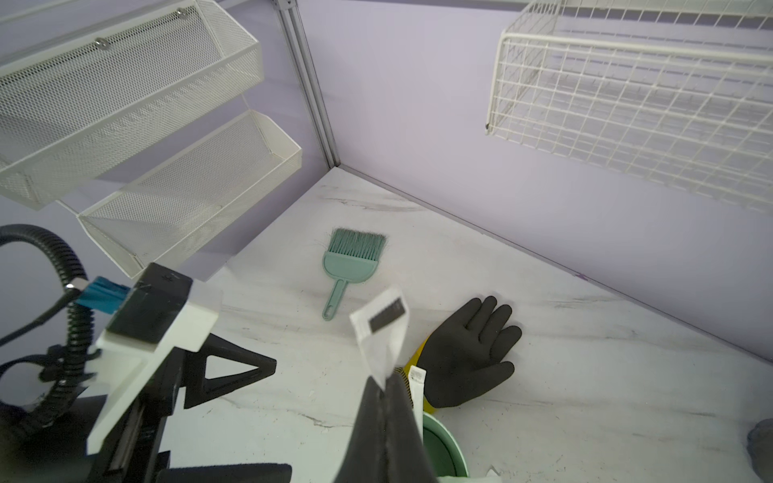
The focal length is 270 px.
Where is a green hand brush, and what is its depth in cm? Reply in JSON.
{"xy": [350, 262], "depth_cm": 55.9}
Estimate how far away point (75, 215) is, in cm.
40.0
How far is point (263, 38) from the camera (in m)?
0.535
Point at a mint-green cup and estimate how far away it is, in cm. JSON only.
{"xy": [449, 455], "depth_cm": 26.0}
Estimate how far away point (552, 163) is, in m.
0.415
